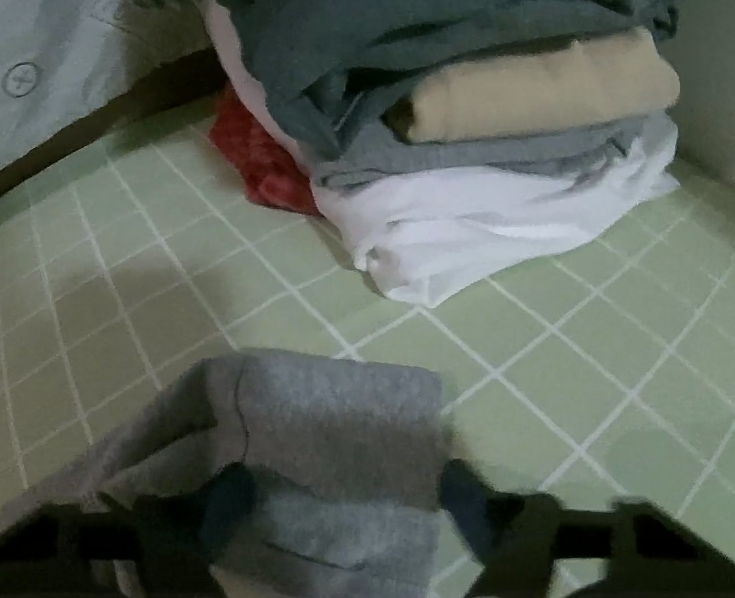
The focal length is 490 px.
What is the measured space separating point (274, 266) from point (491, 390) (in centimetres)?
12.4

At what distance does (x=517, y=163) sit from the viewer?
227 mm

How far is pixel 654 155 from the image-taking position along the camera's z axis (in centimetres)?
25.4

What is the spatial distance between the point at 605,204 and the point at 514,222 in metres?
0.06

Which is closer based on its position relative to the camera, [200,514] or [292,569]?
[200,514]

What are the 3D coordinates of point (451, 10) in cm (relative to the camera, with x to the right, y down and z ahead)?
(3.3, -11.2, 16.3)

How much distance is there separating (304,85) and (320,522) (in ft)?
0.50

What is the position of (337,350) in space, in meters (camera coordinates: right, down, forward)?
(-0.013, 0.022, 0.203)

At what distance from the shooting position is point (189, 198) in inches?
11.89

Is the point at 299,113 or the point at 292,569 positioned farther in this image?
the point at 299,113

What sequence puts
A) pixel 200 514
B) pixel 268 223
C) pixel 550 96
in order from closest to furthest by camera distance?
1. pixel 200 514
2. pixel 550 96
3. pixel 268 223

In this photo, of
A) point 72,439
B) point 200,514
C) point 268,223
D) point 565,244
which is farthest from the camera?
point 268,223

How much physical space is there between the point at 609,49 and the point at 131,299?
11.15 inches

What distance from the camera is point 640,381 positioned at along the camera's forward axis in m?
0.18

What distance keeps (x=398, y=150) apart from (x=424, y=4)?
0.07 m

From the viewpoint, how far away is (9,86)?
0.860 ft

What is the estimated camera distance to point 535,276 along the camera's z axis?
230 mm

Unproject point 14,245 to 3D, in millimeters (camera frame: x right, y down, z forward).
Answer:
(-258, -47, 289)

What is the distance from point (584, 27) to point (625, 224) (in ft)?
0.41

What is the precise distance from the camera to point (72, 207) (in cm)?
31.6

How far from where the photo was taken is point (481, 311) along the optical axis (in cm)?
21.6

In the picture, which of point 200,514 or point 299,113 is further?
point 299,113

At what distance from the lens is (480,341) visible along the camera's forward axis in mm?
203
